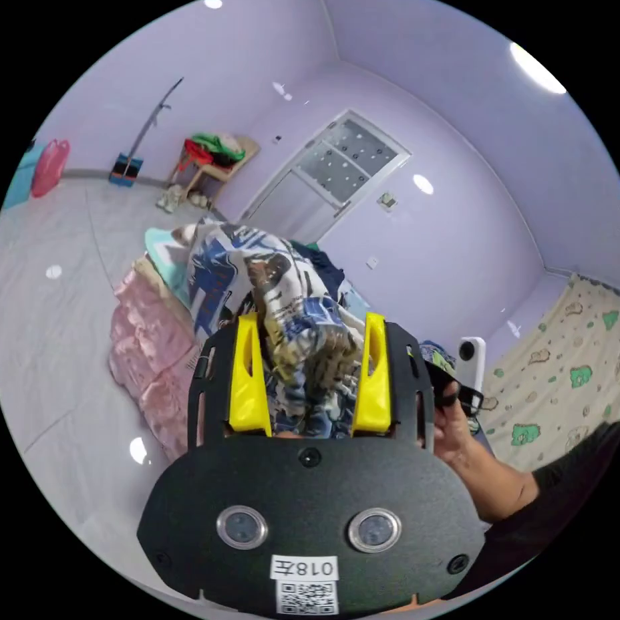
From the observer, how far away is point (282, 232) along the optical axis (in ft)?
6.73

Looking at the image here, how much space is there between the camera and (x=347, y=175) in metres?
1.73

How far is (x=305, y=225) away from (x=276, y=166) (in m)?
0.86

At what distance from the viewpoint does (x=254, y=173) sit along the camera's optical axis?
1.92m

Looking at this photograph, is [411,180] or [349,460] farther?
[411,180]

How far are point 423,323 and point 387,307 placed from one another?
46.5 centimetres

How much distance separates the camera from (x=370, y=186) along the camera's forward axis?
5.529 ft

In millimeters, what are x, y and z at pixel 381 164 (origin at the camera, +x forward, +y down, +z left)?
(1608, -1584, -771)

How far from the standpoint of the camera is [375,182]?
1.66 metres

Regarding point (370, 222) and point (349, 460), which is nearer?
point (349, 460)

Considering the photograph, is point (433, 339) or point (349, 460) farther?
point (433, 339)

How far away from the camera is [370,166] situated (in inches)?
64.68

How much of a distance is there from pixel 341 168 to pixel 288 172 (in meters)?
0.62

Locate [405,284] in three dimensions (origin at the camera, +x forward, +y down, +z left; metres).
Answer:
(1.815, -0.272, -0.994)

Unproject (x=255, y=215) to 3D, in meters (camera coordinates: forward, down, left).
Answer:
(2.073, -1.143, 0.661)

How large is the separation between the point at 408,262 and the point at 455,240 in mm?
626

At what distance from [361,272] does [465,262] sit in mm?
1207

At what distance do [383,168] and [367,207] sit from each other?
20.50 inches

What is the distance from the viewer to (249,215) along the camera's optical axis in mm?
2091

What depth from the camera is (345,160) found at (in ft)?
5.54

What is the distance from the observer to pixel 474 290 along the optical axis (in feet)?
5.38
